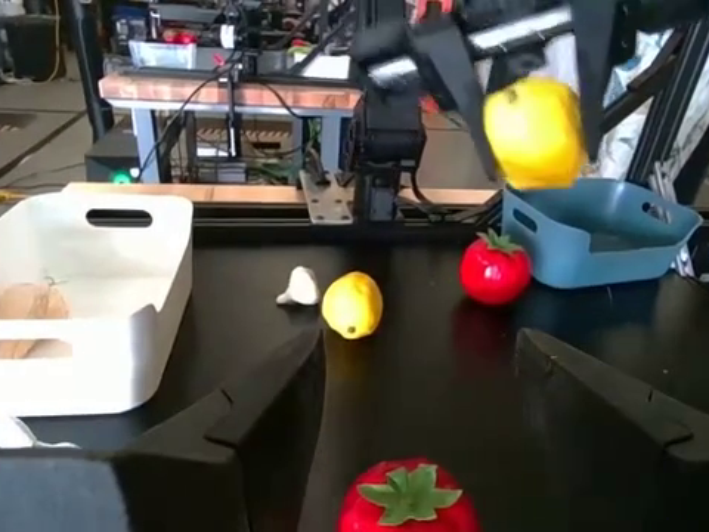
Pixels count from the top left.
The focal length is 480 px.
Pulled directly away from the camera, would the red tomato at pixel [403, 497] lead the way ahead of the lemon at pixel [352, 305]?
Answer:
no
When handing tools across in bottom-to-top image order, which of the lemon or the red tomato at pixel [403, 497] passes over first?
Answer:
the red tomato
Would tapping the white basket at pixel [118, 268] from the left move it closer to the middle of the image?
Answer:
yes
